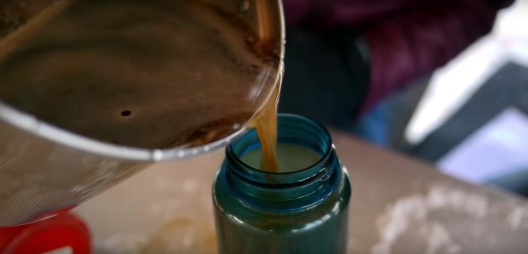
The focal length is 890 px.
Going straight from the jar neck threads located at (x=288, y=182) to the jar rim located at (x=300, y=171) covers nine millimetres.
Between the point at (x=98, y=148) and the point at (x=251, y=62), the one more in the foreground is the point at (x=98, y=148).
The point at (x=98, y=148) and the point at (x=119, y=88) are one hundred thirty-two millimetres apart.
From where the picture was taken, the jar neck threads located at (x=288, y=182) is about four hundred ninety-seven millimetres away.
